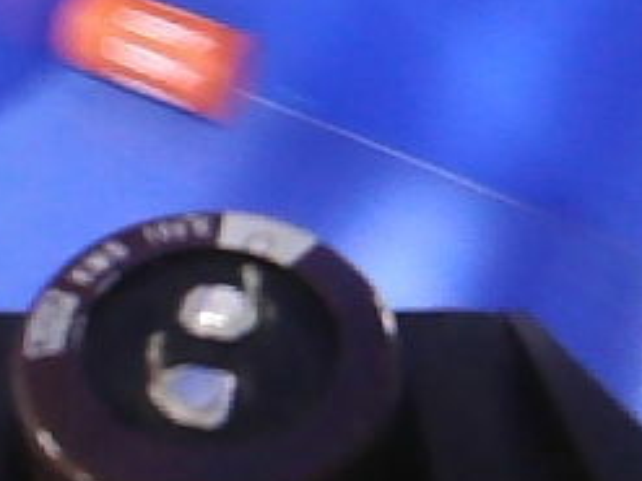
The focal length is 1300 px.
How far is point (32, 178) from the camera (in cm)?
57.0
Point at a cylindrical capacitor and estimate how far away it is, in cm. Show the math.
Pixel: (204, 378)
Opposite edges: (32, 468), (380, 468)
Size in the image = 380 - 32 = 348 px
Actual size: about 2.6 cm
Distance from the camera = focal length * actual size / size in the image = 1300 * 2.6 / 348 = 9.7 cm
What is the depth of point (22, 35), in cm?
57.7
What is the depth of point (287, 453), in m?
0.094
